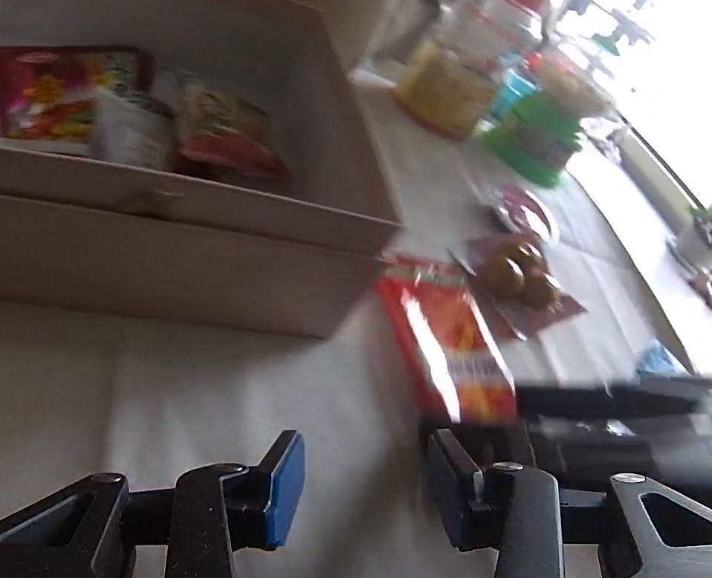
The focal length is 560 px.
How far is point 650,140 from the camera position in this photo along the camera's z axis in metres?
2.922

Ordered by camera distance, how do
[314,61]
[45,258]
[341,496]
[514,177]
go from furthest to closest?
[514,177]
[314,61]
[341,496]
[45,258]

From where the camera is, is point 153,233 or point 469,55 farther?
point 469,55

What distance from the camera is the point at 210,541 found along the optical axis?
7.4cm

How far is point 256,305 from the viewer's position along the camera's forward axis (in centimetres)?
21.0

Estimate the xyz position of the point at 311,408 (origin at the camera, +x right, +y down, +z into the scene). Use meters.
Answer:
(-0.017, 0.045, 0.210)

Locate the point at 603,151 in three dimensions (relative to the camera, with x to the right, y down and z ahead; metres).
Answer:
(1.469, -0.834, 3.031)

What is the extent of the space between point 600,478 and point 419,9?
61.59 inches

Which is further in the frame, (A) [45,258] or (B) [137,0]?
(B) [137,0]

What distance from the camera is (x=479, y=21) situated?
1.313 ft

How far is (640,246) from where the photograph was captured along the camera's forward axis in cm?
227.6

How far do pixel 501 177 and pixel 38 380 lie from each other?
38.7 centimetres

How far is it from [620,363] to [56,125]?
0.363m

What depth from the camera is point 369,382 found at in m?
0.233

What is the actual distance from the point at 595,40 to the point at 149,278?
430 millimetres

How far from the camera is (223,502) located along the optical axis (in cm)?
8.5

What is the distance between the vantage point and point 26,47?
24.5cm

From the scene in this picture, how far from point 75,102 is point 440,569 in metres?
0.261

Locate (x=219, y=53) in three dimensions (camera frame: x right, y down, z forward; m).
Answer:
(-0.083, -0.144, 0.312)

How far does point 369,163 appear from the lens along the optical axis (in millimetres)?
229

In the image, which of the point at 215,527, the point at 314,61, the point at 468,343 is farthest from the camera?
the point at 314,61

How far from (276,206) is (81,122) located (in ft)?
0.419

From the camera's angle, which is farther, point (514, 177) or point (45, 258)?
point (514, 177)
